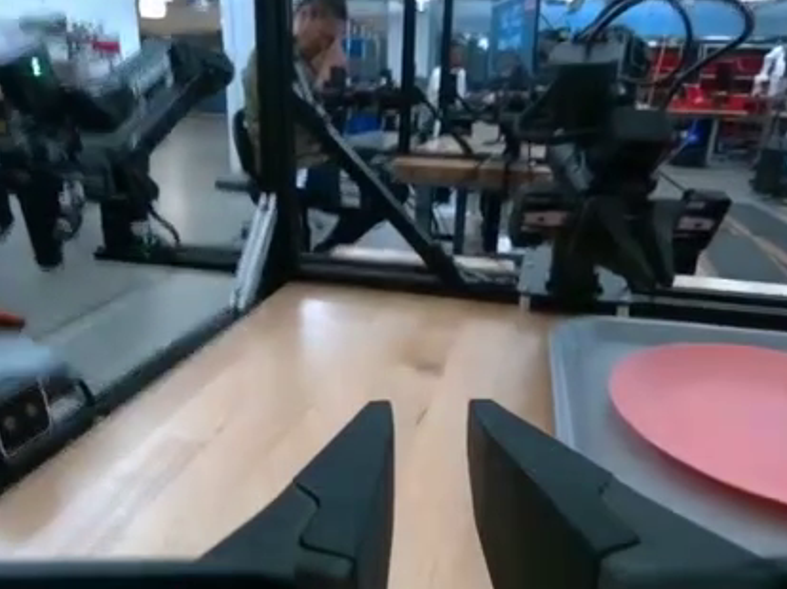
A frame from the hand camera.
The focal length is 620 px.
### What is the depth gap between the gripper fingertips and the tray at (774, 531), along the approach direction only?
approx. 7.4 inches

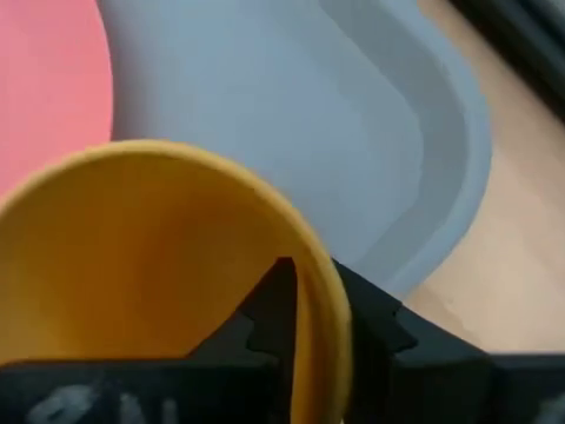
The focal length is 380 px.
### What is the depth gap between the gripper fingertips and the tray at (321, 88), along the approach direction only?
approx. 3.2 inches

